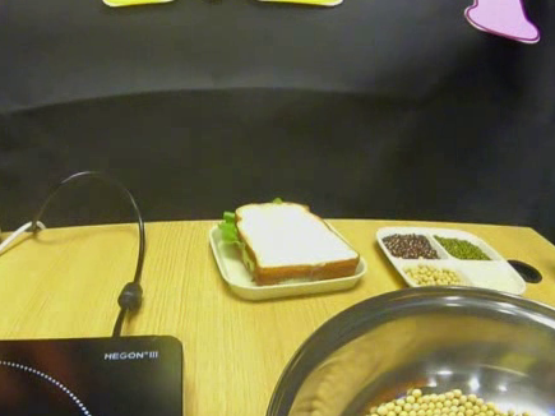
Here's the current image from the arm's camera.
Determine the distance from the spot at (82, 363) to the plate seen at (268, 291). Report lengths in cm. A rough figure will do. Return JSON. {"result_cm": 17}
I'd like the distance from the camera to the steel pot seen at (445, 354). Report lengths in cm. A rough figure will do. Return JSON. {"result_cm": 23}
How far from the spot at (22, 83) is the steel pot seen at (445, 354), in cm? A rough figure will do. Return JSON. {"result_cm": 63}
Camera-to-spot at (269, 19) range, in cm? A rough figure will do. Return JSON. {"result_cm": 53}
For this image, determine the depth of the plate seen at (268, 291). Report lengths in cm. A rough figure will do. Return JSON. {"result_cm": 34}
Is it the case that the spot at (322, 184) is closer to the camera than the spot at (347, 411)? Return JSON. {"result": false}
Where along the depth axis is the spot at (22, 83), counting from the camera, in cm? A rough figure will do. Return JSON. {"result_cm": 49}
